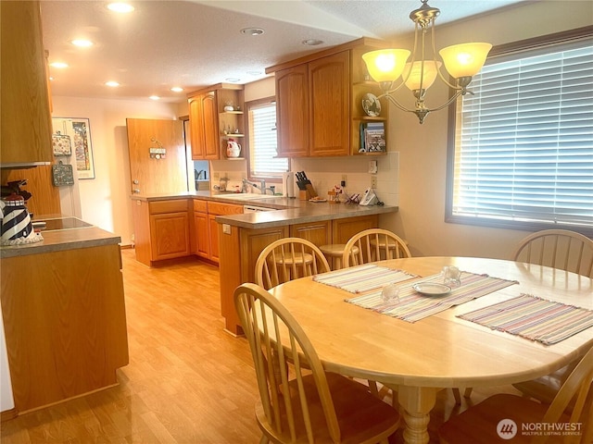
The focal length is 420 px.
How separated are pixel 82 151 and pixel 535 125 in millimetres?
5544

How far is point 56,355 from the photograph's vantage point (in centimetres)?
228

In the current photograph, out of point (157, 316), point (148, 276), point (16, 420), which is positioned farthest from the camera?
point (148, 276)

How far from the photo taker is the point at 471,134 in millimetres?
3096

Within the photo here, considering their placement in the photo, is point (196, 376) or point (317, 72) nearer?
point (196, 376)

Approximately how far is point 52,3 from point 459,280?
261 centimetres

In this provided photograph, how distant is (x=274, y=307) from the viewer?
1.25 m

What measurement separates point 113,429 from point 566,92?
3185mm

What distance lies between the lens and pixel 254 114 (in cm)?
526

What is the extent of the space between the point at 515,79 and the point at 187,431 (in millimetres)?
2922

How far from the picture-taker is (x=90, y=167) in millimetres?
5953

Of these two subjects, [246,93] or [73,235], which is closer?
[73,235]

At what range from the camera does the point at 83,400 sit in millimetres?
2330

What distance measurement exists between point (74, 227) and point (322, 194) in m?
2.31

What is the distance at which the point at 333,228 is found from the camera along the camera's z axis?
3396mm

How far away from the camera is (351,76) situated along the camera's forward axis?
3420mm

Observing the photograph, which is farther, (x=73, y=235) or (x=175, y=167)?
(x=175, y=167)

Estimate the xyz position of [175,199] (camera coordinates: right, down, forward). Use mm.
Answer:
(-1520, -285, 5266)

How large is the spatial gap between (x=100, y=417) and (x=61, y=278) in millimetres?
758

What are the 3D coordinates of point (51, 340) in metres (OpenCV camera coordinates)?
(-1.32, 0.64, 2.26)

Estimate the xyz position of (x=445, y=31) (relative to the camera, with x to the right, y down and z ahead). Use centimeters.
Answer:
(112, -144, 316)

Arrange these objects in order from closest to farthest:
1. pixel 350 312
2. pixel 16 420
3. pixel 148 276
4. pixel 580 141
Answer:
1. pixel 350 312
2. pixel 16 420
3. pixel 580 141
4. pixel 148 276

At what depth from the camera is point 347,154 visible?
11.6 ft
